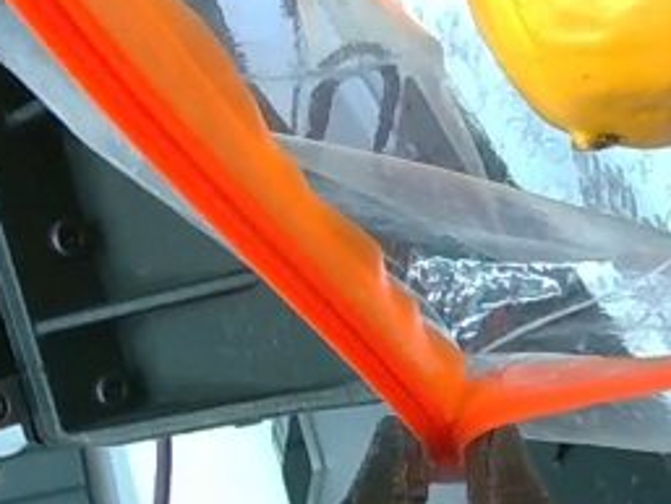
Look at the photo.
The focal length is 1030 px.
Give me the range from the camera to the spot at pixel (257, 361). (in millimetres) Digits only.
174

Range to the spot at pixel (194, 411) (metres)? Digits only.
0.183

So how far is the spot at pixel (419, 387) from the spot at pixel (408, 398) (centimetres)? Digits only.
0.2

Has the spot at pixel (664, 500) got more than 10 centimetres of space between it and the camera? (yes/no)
Yes

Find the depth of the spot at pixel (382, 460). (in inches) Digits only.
4.8

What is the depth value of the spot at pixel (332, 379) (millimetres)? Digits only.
162

